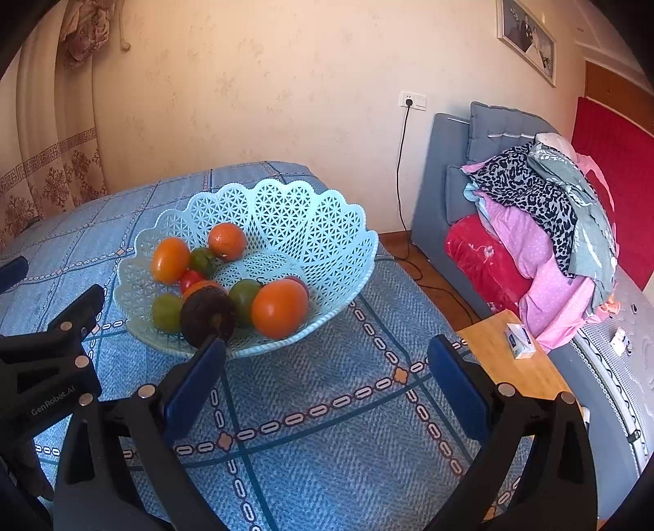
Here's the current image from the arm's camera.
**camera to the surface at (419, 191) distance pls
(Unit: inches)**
Somewhere near 56.0 inches.

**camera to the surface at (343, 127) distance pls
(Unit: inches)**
Somewhere near 41.6 inches.

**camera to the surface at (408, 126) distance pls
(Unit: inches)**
Somewhere near 44.7 inches.

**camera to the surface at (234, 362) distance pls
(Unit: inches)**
Somewhere near 6.2 inches.

